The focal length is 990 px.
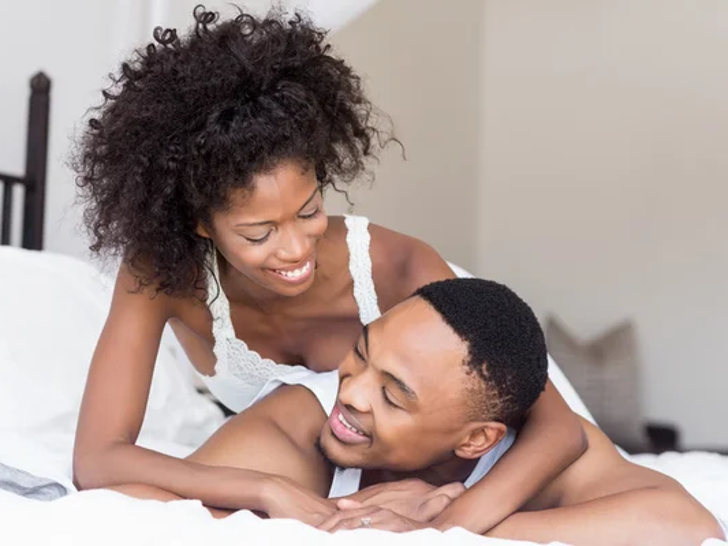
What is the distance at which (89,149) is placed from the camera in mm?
1410

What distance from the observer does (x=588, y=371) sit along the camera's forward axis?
3777 mm

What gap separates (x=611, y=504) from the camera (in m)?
1.14

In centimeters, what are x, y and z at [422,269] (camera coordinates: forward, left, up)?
(147, -9, 1)

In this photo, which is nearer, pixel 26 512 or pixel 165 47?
pixel 26 512

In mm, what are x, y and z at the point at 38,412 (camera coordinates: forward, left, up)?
(1843, 611, -263)

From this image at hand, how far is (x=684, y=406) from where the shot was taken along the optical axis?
12.6 feet

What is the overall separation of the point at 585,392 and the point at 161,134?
2.78 meters

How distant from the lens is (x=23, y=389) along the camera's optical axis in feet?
6.07

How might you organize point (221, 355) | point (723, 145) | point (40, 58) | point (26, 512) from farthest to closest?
point (723, 145) → point (40, 58) → point (221, 355) → point (26, 512)

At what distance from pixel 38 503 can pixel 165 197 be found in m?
0.45

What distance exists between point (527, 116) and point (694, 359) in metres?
1.24

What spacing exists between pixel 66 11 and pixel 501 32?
228 centimetres

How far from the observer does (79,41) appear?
8.59 feet

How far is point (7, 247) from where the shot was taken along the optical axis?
6.88ft

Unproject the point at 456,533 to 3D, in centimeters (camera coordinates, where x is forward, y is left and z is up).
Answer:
(103, -10, -27)

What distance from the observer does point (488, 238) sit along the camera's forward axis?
435 centimetres

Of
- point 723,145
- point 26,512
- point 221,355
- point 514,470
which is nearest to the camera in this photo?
point 26,512

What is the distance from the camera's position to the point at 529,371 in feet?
3.96

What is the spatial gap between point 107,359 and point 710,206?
9.71ft

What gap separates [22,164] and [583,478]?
1781 millimetres

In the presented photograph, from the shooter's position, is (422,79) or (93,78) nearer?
(93,78)

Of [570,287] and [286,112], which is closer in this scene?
[286,112]
